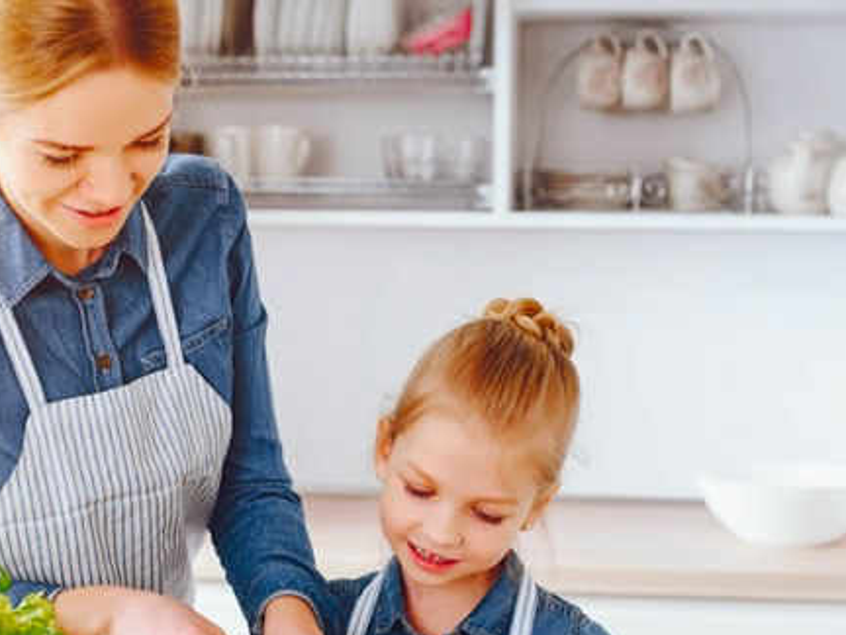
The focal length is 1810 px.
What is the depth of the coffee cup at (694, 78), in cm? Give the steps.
Edges: (696, 33), (696, 113)
Actual span: about 13.1 cm
Apparent span = 113 - 33 = 80 px
Distance from the camera = focal length * actual span / apparent span = 1810 * 13.1 / 80 = 296.4 cm
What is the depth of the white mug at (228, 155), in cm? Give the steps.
Edges: (239, 125), (239, 185)
Actual span: about 10.1 cm
Apparent span = 185 - 125 = 60 px
Distance from the camera = focal length * actual span / apparent span = 1810 * 10.1 / 60 = 304.7 cm
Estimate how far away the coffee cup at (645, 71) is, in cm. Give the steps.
Edges: (647, 29), (643, 112)
Actual span: about 13.8 cm
Apparent span = sqrt((647 - 643)^2 + (112 - 29)^2) = 83 px
Distance from the camera = focal length * actual span / apparent span = 1810 * 13.8 / 83 = 300.9 cm
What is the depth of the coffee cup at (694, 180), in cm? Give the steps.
Edges: (665, 184), (731, 184)
Actual span: about 10.9 cm
Apparent span = 731 - 665 = 66 px
Distance from the camera = focal length * actual span / apparent span = 1810 * 10.9 / 66 = 298.9 cm
